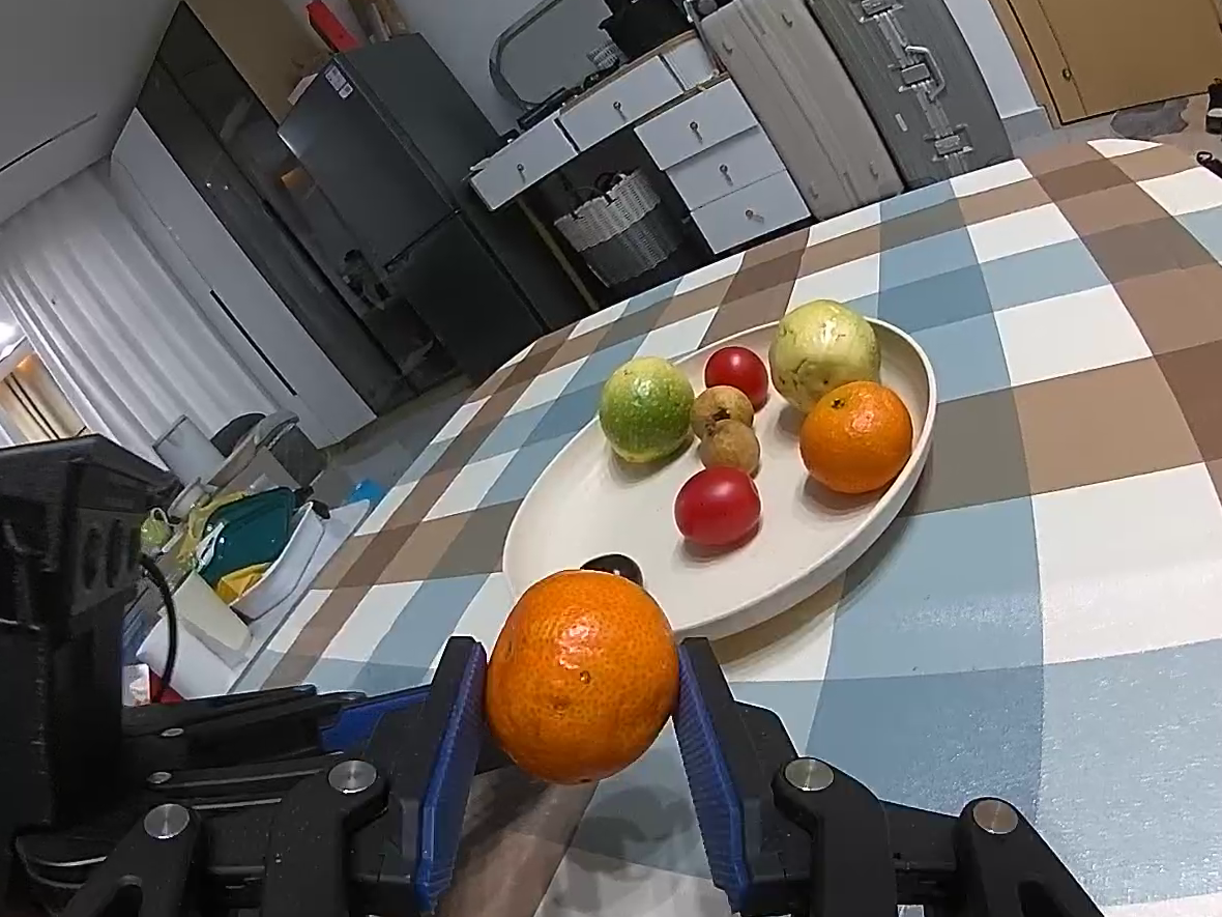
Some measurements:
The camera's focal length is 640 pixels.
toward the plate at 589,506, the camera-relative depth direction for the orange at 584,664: farther
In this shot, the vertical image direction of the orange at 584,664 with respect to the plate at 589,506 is down.
